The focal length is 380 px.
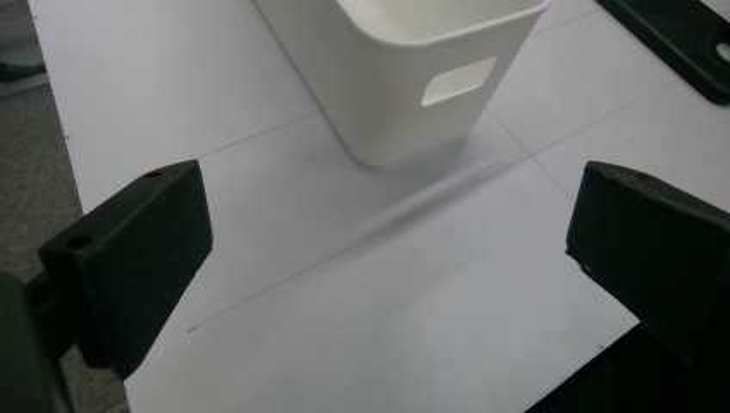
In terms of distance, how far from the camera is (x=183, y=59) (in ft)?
0.85

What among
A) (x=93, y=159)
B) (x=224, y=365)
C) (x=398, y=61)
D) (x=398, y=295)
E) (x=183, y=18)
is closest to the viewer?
(x=398, y=61)

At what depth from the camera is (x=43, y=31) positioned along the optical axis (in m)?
0.26

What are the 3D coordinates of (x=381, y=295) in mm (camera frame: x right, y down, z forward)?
(8, 44, 188)

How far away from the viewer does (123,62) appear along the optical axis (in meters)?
0.25

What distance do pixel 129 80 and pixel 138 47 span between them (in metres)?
0.03

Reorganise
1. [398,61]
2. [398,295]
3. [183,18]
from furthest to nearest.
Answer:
1. [183,18]
2. [398,295]
3. [398,61]

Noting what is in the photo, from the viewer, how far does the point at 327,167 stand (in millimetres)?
224

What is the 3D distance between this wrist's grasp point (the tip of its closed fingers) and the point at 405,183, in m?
0.12

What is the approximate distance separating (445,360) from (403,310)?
0.097 ft

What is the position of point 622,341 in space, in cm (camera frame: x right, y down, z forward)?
(13.0, 6.8, 18.7)

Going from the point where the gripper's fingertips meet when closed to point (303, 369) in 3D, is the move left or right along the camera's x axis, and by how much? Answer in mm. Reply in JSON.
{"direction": "left", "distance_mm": 32}

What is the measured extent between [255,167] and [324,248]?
2.59 inches

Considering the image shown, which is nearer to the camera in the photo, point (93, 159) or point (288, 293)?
point (288, 293)

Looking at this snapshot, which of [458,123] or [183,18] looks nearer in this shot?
[458,123]

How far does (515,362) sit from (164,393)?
0.523 ft

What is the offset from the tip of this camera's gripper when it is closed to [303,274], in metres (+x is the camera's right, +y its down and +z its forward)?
(-0.036, 0.039, 0.083)

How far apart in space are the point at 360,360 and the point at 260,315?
52mm

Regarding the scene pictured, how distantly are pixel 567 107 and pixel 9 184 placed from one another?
1.19 m

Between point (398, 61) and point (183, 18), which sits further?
point (183, 18)

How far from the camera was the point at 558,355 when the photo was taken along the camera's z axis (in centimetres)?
18.1

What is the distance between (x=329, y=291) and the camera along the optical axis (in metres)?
0.19

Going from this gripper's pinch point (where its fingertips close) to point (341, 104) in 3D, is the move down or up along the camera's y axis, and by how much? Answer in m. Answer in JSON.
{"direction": "up", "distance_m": 0.051}

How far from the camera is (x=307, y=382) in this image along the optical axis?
0.545 ft

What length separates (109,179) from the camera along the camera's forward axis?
0.21 meters

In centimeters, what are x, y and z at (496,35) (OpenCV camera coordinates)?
(5.6, -7.3, 15.9)

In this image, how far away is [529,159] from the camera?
23.9cm
